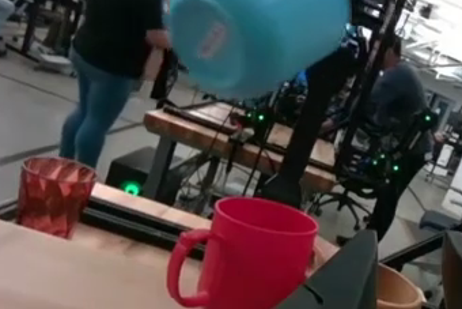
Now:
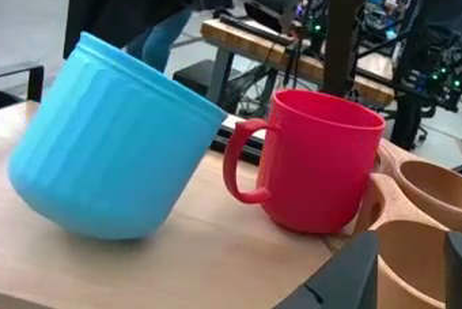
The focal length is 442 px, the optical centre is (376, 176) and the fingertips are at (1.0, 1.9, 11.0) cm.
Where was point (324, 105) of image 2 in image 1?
[265, 213]
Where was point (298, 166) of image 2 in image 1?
[239, 273]
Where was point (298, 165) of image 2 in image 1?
[239, 272]
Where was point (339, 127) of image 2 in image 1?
[278, 234]
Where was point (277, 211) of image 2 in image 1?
out of view
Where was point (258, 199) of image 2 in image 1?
[200, 302]
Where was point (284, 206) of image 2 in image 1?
out of view
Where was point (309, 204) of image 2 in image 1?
[249, 307]
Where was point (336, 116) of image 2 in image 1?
[276, 223]
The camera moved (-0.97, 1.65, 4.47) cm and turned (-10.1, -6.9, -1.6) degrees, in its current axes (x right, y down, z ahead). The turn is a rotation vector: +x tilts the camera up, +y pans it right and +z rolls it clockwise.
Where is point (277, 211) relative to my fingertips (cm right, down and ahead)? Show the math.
Same point in image 1: out of view, so can't triangulate
Depth ~ 32.3 cm
Right of the camera = (x - centre x) * depth / focal length = (277 - 376) * 32.3 / 442 = -7.2 cm
Down from the camera = (y - centre y) * depth / focal length = (211 - 176) * 32.3 / 442 = 2.6 cm
Offset = (right, down, depth) - fingertips = (-7.2, 2.6, 32.3) - (1.0, 1.9, 11.0) = (-8.2, 0.7, 21.3) cm
Would the fingertips close on that exact spot? no
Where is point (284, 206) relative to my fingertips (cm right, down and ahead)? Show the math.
Same point in image 1: out of view, so can't triangulate
Depth ~ 31.9 cm
Right of the camera = (x - centre x) * depth / focal length = (284 - 376) * 31.9 / 442 = -6.6 cm
Down from the camera = (y - centre y) * depth / focal length = (206 - 176) * 31.9 / 442 = 2.2 cm
Offset = (right, down, depth) - fingertips = (-6.6, 2.2, 31.9) - (1.0, 1.9, 11.0) = (-7.6, 0.3, 20.9) cm
Would the fingertips close on that exact spot? no
